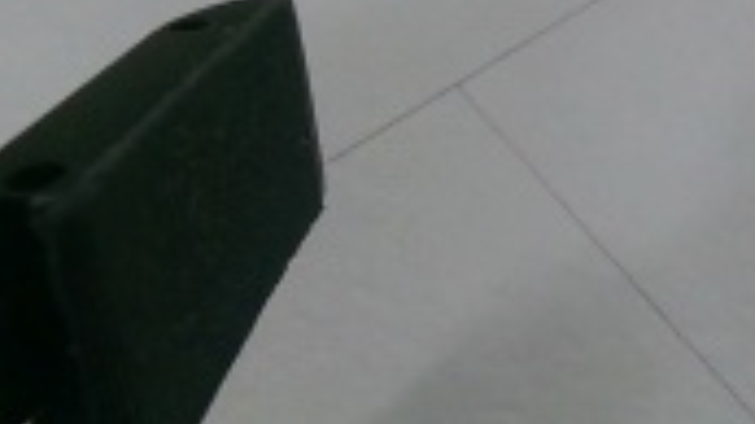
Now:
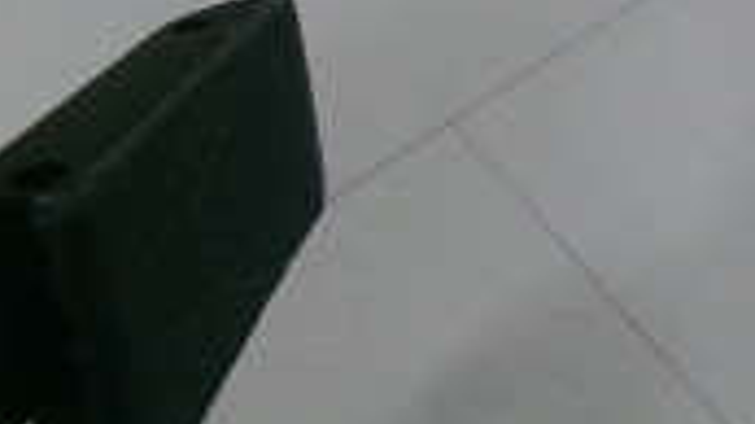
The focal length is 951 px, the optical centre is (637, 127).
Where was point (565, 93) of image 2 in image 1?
[568, 61]
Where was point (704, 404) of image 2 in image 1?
[702, 360]
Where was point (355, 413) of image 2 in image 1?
[362, 362]
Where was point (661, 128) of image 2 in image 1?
[661, 97]
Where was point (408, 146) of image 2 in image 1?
[414, 108]
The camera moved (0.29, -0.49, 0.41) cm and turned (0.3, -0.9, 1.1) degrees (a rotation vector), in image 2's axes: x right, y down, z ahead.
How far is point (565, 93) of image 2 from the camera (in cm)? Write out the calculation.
In image 1: (568, 61)
Lens distortion: small
Corrected for the turn = (568, 61) rotated by (-0.3, 0.9, -1.1) degrees = (582, 67)
Parallax in y = 67 - 93 = -26 px
Pixels from centre = 67 - 127 = -60 px
Depth = (focal length * move down - pixels from centre * move ahead) / parallax = (951 * (-0.49) - (-60) * 0.41) / (-26) = (-465.99 - (-24.6)) / (-26) = -441.39 / (-26) = 17.0 cm
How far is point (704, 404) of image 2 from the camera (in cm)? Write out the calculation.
In image 1: (702, 360)
Lens distortion: small
Corrected for the turn = (702, 360) rotated by (-0.3, 0.9, -1.1) degrees = (722, 364)
Parallax in y = 364 - 404 = -40 px
Pixels from centre = 364 - 127 = 237 px
Depth = (focal length * move down - pixels from centre * move ahead) / parallax = (951 * (-0.49) - 237 * 0.41) / (-40) = (-465.99 - 97.17) / (-40) = -563.16 / (-40) = 14.1 cm
